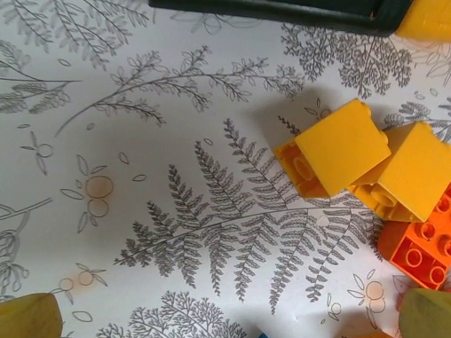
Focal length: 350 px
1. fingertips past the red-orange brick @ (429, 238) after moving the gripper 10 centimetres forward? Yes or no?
yes
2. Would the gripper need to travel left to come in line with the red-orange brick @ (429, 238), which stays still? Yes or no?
no
